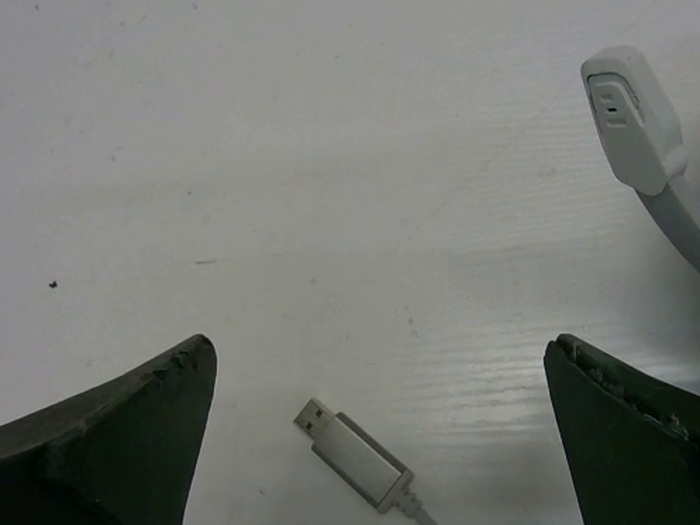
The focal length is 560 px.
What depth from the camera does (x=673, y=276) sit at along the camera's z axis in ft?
0.625

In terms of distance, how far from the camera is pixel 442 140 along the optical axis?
23.2 centimetres

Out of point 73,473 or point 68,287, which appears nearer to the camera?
point 73,473

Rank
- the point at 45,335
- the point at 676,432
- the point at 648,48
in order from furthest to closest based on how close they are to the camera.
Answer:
the point at 45,335, the point at 648,48, the point at 676,432

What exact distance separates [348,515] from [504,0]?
228 mm

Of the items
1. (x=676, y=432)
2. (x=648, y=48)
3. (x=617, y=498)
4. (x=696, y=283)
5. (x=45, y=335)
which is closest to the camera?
(x=676, y=432)

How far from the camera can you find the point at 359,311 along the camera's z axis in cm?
21.9

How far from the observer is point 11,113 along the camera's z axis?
308 mm

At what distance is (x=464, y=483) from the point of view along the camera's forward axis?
189 mm

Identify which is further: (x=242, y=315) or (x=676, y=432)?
(x=242, y=315)

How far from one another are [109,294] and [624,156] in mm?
221

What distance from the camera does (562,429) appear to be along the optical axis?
13.3 centimetres

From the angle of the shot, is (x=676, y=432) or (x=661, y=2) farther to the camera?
(x=661, y=2)

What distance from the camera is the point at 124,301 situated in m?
0.251

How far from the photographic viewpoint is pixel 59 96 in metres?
0.303

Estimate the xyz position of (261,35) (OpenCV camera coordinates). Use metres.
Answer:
(-0.045, -0.114, 0.278)

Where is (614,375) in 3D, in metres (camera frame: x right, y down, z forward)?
(0.052, 0.022, 0.105)

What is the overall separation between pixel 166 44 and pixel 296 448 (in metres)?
0.218

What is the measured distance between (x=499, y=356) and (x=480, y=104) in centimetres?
10.8

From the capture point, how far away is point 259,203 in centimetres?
24.7

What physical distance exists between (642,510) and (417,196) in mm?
155

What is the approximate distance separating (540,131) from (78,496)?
202mm

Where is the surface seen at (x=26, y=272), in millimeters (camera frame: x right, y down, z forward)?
(-156, 5, 271)
